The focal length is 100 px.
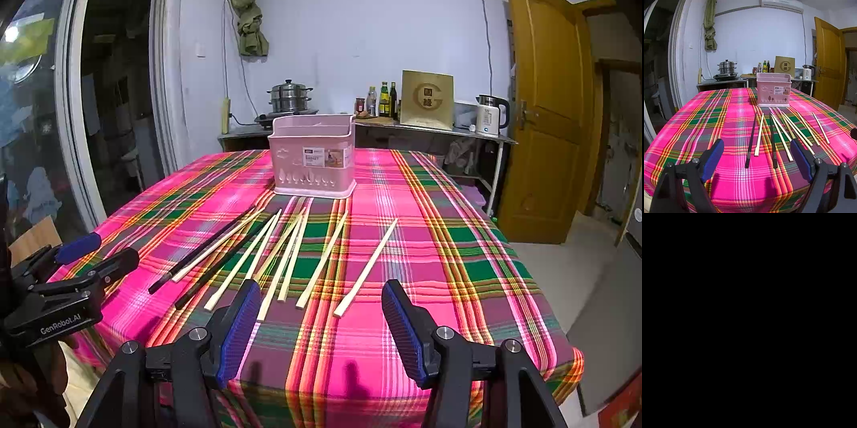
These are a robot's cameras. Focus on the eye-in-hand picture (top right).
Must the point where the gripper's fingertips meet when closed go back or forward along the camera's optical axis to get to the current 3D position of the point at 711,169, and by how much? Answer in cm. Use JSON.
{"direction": "back", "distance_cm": 5.8}

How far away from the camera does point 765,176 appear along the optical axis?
14.4cm

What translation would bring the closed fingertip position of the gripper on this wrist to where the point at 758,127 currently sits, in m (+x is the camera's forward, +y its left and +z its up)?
(0.162, -0.015, -0.017)

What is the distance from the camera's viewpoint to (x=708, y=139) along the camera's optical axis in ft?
0.786

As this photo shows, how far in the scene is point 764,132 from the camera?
264mm

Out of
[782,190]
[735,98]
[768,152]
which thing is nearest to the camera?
[782,190]

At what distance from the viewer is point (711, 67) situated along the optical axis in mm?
1666

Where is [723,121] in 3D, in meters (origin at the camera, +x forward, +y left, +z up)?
(0.323, 0.088, -0.048)

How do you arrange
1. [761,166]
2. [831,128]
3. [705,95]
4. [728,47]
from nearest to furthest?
1. [761,166]
2. [831,128]
3. [705,95]
4. [728,47]

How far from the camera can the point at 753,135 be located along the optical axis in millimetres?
253

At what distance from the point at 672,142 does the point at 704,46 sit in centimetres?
165.7

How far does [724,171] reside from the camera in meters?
0.153

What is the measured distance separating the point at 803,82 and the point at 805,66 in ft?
1.387

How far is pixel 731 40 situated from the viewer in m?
1.494

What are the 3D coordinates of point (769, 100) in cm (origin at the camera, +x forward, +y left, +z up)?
(42.0, -8.0, 2.6)

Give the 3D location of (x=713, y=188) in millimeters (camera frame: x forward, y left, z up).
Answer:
(118, 64, -134)

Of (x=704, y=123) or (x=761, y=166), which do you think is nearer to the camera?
(x=761, y=166)

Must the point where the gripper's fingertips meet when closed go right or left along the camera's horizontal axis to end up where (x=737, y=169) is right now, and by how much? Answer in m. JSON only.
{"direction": "left", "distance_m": 0.033}

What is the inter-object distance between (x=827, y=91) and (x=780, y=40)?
49.41 inches

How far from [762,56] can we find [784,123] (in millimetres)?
1615

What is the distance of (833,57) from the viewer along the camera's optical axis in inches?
46.57

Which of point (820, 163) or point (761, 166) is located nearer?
point (820, 163)

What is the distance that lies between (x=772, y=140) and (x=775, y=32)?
1.905 metres

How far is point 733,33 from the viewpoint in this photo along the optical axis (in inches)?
56.62

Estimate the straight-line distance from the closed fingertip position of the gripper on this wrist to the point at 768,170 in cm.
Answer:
8.2

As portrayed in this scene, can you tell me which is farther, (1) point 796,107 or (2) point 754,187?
(1) point 796,107

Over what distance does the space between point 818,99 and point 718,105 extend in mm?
1689
